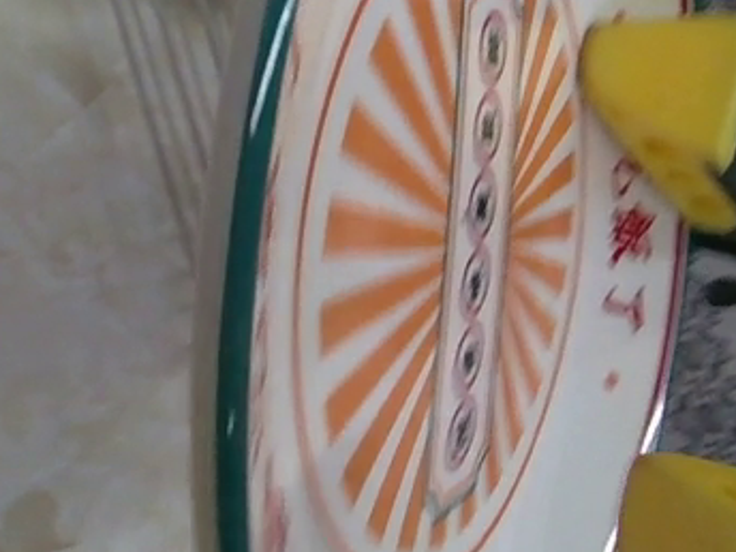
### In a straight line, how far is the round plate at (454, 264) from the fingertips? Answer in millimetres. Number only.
68

